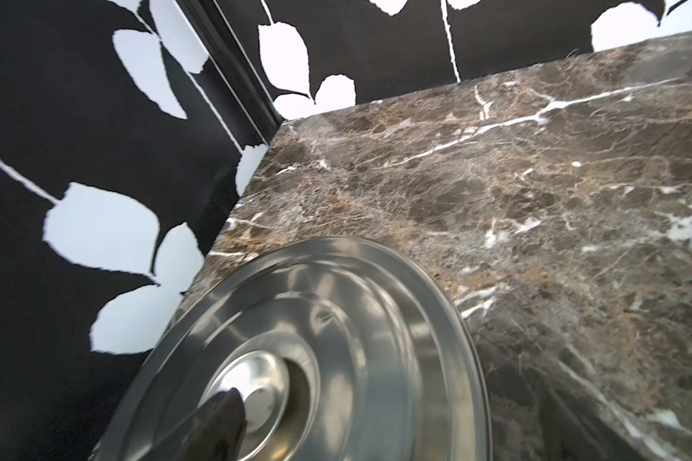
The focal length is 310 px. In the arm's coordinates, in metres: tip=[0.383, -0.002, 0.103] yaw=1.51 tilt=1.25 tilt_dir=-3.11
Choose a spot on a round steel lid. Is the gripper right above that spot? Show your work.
Round steel lid: pixel (362, 342)
Spot straight below the gripper: (435, 458)
Gap right in the picture ≈ -0.043 m
Gap up in the picture ≈ 0.062 m
Picture right, in the arm's axes = (cos(yaw), sin(yaw)) = (cos(1.51), sin(1.51)) = (0.061, 0.998)
Picture up, in the arm's axes = (-sin(yaw), cos(yaw)) = (-0.998, 0.061)
Move = gap right × picture right + gap up × picture up = -0.043 × (0.061, 0.998) + 0.062 × (-0.998, 0.061) = (-0.064, -0.039) m
New position = tip + move = (0.383, -0.002) + (-0.064, -0.039) = (0.319, -0.041) m
Distance to move = √((-0.064)² + (-0.039)²) = 0.075 m
Lined up (within 0.02 m)? 0.075 ≥ 0.02, so no
